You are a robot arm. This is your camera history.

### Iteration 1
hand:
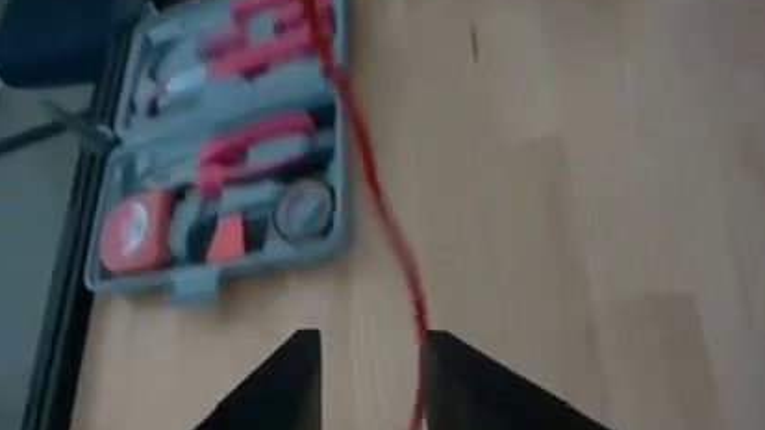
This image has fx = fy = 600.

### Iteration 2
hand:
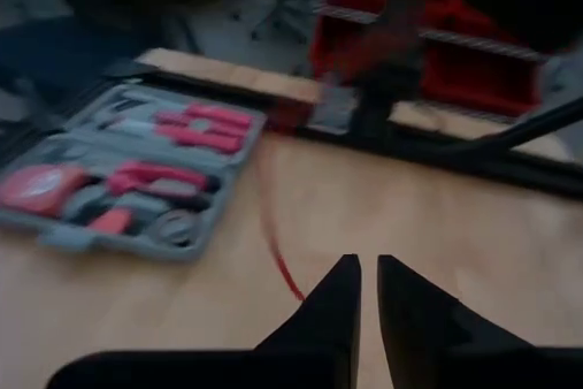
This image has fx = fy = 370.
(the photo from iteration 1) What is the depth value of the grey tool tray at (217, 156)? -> approx. 424 mm
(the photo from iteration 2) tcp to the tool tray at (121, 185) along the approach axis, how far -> approx. 258 mm
